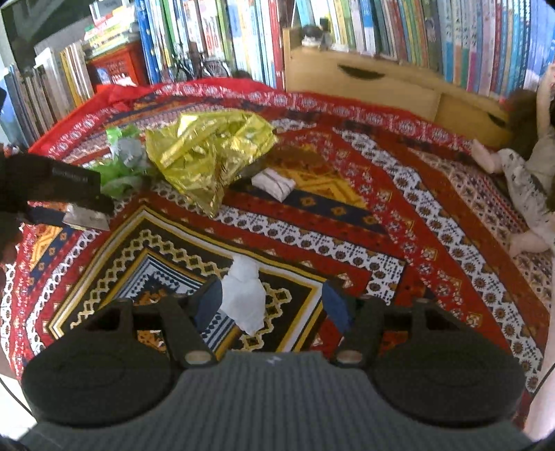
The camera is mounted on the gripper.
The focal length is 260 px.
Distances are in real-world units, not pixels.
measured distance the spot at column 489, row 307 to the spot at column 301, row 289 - 18.9 cm
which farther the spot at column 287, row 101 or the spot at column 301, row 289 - the spot at column 287, row 101
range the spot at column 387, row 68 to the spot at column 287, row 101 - 17.7 cm
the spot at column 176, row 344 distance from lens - 6.1 cm
